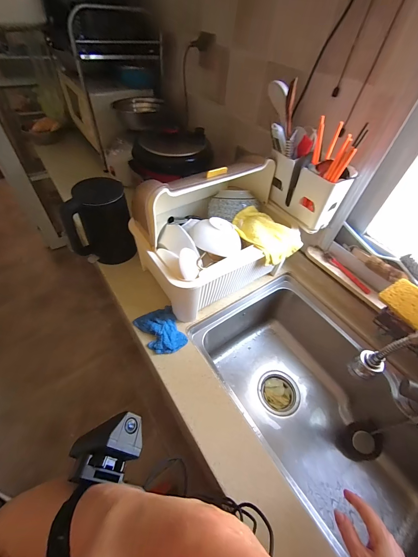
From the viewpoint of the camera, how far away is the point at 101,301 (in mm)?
1557

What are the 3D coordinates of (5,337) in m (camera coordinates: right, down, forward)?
(-1.154, 0.332, 1.366)

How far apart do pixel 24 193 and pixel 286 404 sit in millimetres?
1867

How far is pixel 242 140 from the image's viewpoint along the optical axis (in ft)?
3.233

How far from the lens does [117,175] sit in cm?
102.8

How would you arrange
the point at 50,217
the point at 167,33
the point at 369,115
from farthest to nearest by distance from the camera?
the point at 50,217, the point at 167,33, the point at 369,115

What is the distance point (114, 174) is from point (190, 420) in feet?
3.218

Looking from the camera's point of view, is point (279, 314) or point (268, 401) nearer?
point (268, 401)

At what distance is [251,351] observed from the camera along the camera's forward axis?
89.8 cm

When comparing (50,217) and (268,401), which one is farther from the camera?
(50,217)

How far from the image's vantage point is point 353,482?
664 mm

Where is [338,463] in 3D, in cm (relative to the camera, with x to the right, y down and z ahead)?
(37.2, 52.9, 69.1)

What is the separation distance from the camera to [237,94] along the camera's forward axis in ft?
2.688

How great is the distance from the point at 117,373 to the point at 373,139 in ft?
4.838

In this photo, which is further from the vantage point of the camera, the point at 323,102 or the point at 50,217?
the point at 50,217

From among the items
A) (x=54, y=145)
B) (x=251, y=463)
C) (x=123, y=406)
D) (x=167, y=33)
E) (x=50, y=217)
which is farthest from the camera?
(x=50, y=217)

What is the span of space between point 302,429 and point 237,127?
111.5cm

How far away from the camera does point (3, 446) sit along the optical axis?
3.539 ft

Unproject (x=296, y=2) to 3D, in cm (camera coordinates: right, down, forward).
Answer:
(21.0, -66.6, 58.2)

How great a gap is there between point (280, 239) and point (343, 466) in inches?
26.28

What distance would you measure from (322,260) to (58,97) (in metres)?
1.568

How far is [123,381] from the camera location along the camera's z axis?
1.366 meters

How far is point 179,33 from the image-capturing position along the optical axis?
886 millimetres
